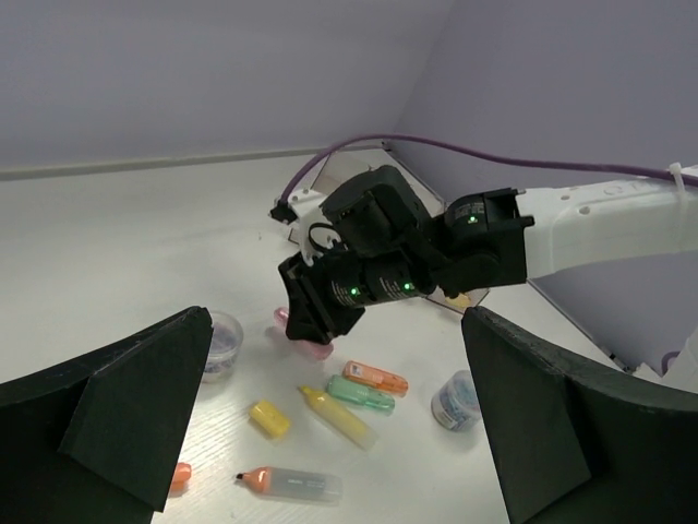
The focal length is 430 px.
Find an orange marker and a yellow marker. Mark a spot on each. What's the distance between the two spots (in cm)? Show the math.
Orange marker: at (362, 373), depth ≈ 52.0 cm
Yellow marker: at (321, 403), depth ≈ 47.4 cm
Difference across the image ≈ 5.2 cm
Depth difference = 52.0 - 47.4 = 4.6 cm
Distance = √(difference across the image² + depth difference²) = √(5.2² + 4.6²) = 6.9 cm
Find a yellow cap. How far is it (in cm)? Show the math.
Position in the image: (265, 414)
Edges: (256, 405), (285, 432)
Span in the image = √((285 - 256)² + (432 - 405)²) = 40 px
True span ≈ 4.1 cm
Distance from the camera = focal length · true span / span in the image = 430 · 4.1 / 40 = 44.1 cm
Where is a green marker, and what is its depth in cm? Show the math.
Position in the image: (345, 390)
Edges: (328, 383), (394, 408)
Span in the image = √((394 - 328)² + (408 - 383)²) = 71 px
True span ≈ 8.6 cm
Distance from the camera = focal length · true span / span in the image = 430 · 8.6 / 71 = 52.1 cm
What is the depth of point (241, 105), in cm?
73.4
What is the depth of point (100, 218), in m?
0.554
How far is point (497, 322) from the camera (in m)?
0.121
